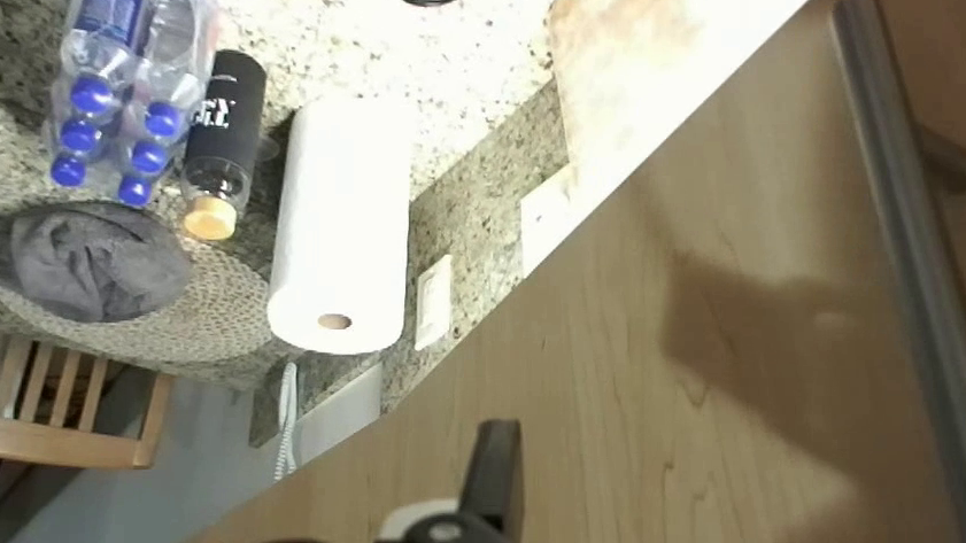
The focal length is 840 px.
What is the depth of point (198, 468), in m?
1.688
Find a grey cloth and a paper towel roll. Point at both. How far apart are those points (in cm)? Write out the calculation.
Grey cloth: pixel (90, 257), depth ≈ 104.4 cm
Paper towel roll: pixel (334, 307), depth ≈ 97.5 cm
Difference across the image ≈ 33.1 cm
Depth difference = 104.4 - 97.5 = 6.9 cm
Distance = sqrt(difference across the image^2 + depth difference^2) = sqrt(33.1^2 + 6.9^2) = 33.8 cm
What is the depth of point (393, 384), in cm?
116.3
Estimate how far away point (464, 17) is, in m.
0.970
